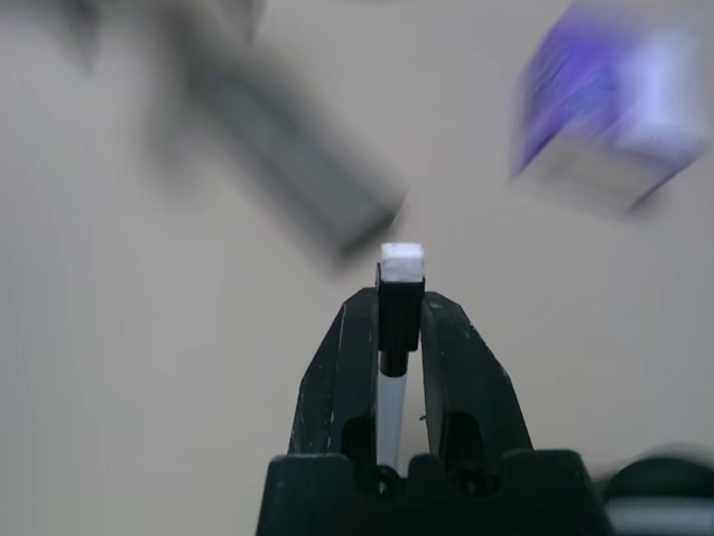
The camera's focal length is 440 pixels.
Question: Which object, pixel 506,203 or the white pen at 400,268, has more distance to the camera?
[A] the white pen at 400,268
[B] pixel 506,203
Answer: [B]

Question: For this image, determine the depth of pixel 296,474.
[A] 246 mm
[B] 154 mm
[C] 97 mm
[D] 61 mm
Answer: [D]

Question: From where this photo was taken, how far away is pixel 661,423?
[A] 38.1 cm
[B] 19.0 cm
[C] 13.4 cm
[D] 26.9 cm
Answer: [D]

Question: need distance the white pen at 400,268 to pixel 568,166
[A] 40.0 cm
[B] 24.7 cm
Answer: [B]

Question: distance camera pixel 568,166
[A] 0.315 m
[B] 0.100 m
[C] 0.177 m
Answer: [A]

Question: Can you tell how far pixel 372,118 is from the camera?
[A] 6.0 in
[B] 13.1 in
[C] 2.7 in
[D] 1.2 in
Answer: [B]

